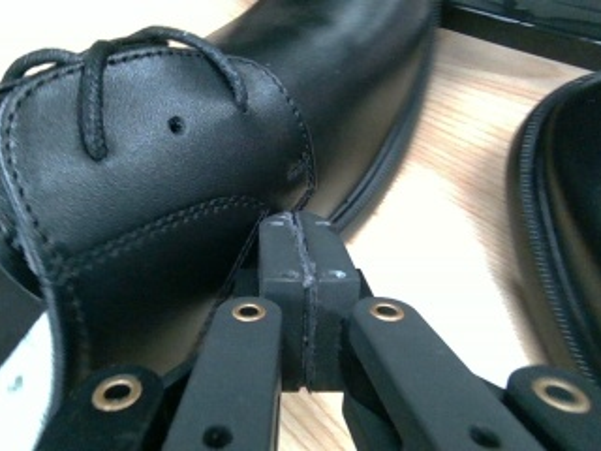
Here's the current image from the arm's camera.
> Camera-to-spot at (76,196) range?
~2.8 inches
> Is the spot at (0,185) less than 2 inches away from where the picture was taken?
no
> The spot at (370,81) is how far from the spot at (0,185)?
~4.7 inches
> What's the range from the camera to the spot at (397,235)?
~6.3 inches
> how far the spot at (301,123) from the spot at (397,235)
~2.9 inches
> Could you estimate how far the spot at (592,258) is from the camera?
~4.5 inches
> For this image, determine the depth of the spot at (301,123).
~4.1 inches
